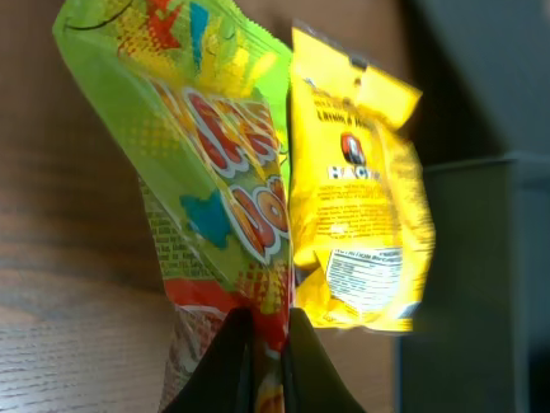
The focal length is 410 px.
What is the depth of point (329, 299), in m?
0.207
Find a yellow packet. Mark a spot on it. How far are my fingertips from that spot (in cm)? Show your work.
Where the fingertips would meet: at (260, 331), depth ~ 9.5 cm
Yellow packet: at (363, 233), depth ~ 21.1 cm
Forward = object depth - fingertip depth = 21.1 - 9.5 = 11.6 cm
Right of the fingertips ~ 5.1 cm
Down from the fingertips ~ -0.9 cm
Straight-line distance = sqrt(forward**2 + right**2 + down**2) = sqrt(11.6**2 + 5.1**2 + (-0.9)**2) = 12.7 cm
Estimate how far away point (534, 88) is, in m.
0.253
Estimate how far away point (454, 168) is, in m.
0.236
